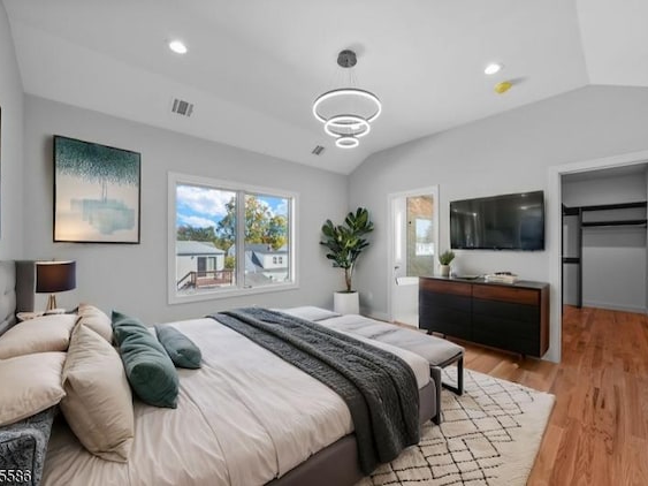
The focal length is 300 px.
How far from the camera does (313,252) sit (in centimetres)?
536

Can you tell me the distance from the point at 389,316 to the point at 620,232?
15.5 ft

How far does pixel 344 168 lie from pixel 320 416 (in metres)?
4.83

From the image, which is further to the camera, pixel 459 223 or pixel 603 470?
pixel 459 223

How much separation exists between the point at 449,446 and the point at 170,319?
338 cm

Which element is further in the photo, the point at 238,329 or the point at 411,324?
the point at 411,324

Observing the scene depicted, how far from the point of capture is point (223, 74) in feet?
10.3

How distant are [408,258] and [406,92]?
9.11 feet

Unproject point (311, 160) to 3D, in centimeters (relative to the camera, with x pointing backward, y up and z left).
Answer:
(-517, 142, 20)

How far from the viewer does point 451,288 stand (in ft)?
12.5

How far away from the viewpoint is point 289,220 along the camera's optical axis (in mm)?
5206

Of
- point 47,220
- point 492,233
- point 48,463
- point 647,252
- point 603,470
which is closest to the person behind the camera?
point 48,463

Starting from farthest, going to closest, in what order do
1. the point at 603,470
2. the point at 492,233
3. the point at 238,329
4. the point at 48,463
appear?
1. the point at 492,233
2. the point at 238,329
3. the point at 603,470
4. the point at 48,463

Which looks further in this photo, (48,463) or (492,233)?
(492,233)

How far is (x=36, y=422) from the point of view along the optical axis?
104cm

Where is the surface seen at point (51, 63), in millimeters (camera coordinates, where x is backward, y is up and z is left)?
(-2838, 1630, 2474)

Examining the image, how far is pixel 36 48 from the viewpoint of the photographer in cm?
271

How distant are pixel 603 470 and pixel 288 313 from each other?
8.23ft

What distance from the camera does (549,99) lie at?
10.9ft

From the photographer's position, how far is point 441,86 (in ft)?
10.6

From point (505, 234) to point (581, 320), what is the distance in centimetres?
271

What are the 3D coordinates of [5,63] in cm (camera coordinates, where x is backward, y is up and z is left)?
(-237, 135, 240)

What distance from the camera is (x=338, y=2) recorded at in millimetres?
2199
